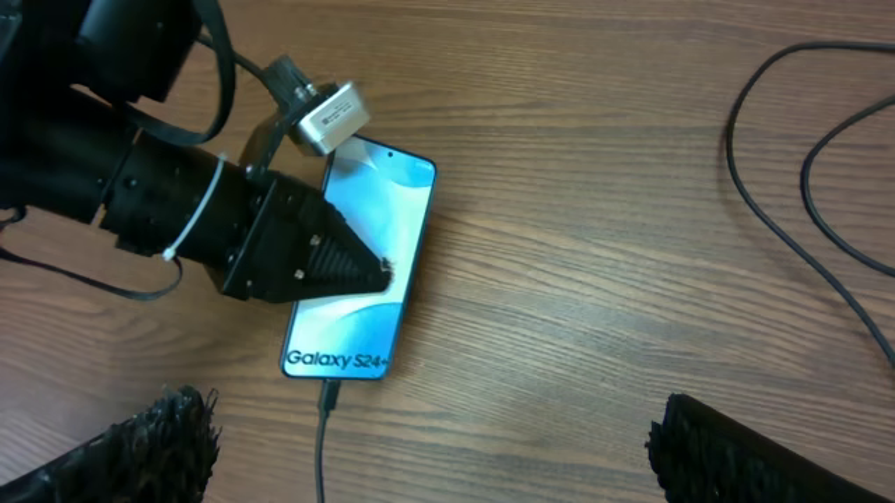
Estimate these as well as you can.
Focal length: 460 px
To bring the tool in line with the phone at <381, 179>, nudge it left.
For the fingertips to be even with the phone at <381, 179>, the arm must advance 22 centimetres.
